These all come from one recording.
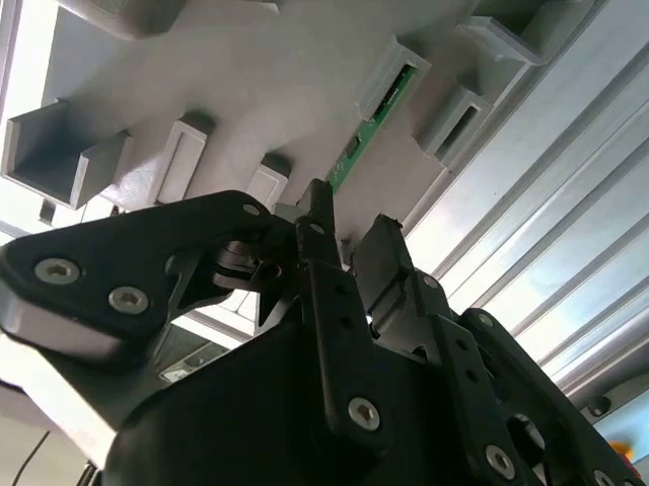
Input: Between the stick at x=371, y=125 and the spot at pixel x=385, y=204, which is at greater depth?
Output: spot at pixel x=385, y=204
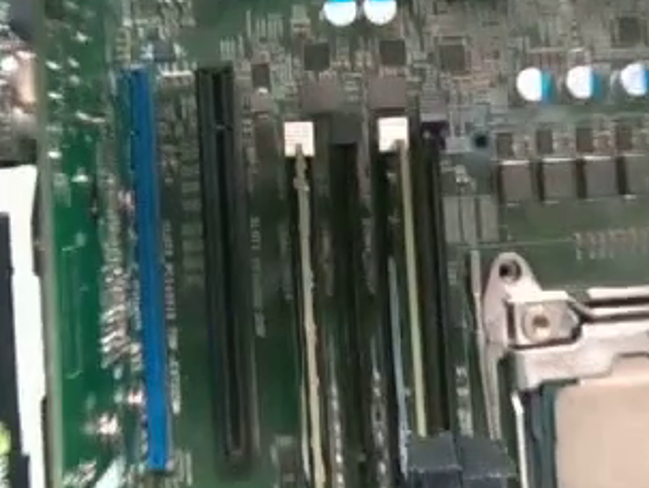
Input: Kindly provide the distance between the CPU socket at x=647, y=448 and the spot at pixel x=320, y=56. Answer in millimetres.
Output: 123
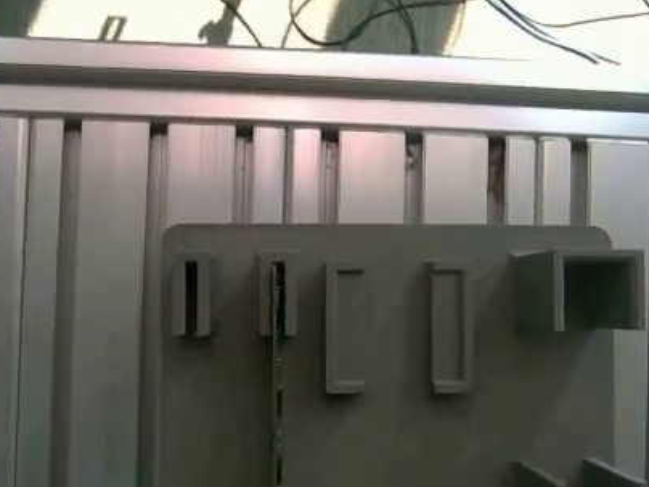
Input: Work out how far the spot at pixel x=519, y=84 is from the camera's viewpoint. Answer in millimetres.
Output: 312
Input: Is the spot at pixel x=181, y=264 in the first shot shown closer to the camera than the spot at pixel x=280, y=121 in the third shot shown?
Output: yes
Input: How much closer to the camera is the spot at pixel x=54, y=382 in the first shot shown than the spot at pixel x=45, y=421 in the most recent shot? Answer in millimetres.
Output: 212
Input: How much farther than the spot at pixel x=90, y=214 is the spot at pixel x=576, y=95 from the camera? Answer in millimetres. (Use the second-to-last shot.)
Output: 40
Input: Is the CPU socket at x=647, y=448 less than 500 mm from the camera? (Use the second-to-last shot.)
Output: yes
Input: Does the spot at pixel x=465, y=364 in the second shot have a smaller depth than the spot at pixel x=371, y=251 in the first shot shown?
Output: no
